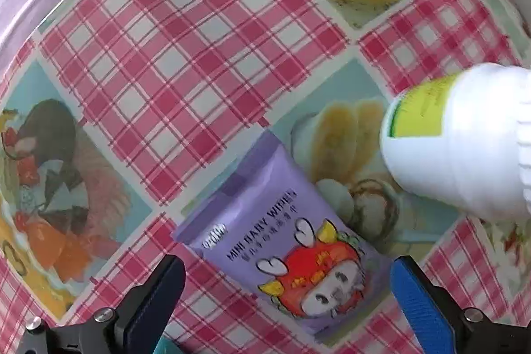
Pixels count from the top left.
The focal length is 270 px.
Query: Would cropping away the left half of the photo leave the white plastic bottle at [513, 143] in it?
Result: yes
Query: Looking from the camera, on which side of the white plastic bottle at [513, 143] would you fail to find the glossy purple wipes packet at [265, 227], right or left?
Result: right
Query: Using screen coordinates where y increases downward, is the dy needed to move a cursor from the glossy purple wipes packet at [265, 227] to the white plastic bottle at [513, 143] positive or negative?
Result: negative
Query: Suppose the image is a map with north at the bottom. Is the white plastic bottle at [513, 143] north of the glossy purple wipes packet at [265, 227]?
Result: no
